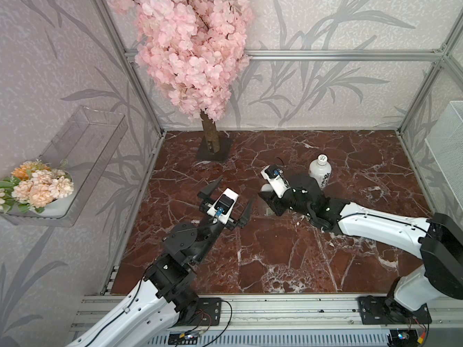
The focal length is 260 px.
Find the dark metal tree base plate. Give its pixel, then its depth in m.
(204, 153), 1.136 m
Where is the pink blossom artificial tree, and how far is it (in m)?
(200, 63), 0.650 m
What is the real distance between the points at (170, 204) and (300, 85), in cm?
71.9
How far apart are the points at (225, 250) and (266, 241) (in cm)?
14.2
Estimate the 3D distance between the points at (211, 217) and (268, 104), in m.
0.686
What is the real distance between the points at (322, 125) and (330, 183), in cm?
34.5
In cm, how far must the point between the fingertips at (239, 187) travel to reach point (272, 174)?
9.5
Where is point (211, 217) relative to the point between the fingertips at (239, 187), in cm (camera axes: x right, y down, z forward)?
-5.7, 6.1, -7.4
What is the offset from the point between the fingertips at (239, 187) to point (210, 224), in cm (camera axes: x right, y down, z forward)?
-5.6, 7.6, -8.4
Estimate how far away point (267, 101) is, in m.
1.151
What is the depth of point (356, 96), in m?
1.142
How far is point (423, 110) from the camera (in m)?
1.125
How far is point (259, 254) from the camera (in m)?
0.861
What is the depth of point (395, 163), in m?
1.110
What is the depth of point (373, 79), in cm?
107.4
